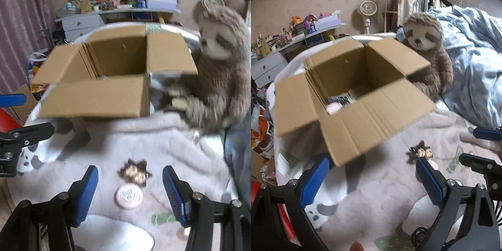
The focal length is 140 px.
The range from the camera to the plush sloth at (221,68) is 0.219 m.
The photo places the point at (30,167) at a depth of 0.288 m.
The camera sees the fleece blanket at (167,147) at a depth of 0.298 m.
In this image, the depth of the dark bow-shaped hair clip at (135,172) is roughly 0.276 m.
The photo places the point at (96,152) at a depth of 0.307 m.
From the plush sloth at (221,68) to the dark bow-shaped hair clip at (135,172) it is 0.278 m.
